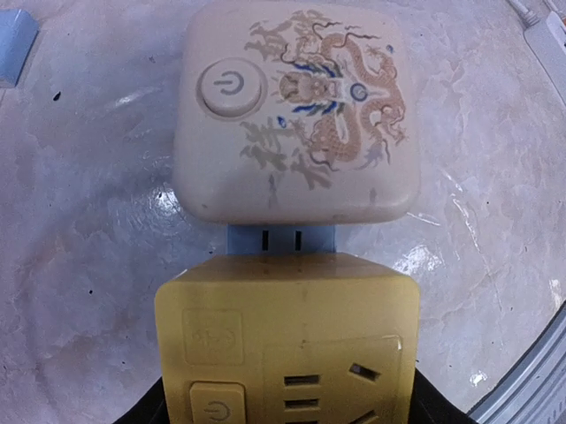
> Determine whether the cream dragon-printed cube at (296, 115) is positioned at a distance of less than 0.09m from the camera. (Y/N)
Y
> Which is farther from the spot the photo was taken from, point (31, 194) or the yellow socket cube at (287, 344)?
point (31, 194)
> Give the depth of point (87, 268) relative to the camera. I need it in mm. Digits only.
134
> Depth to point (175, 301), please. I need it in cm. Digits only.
6
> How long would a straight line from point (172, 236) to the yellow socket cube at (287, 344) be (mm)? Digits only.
99
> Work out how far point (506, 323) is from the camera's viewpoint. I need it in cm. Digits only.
18
